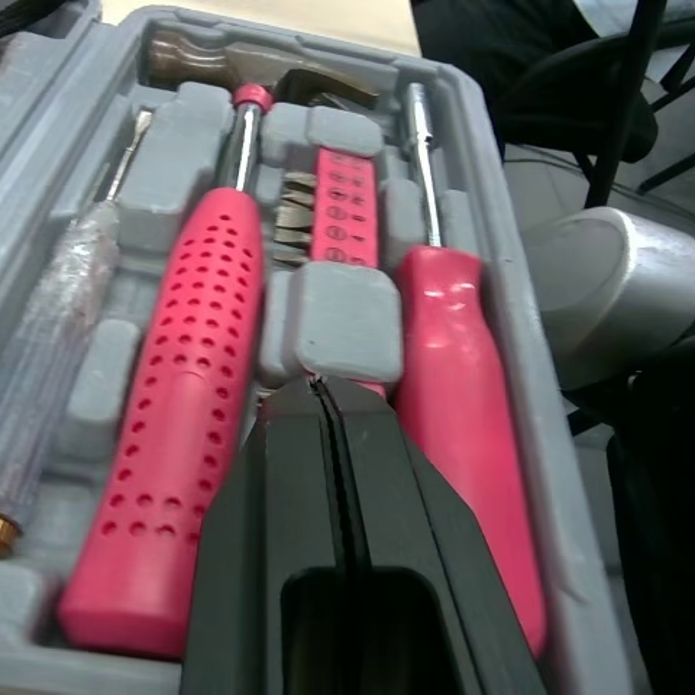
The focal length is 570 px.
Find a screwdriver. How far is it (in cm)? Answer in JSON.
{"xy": [452, 394], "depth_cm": 11.2}
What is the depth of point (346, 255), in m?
0.132
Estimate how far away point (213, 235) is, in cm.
12.5
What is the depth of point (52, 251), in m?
0.122
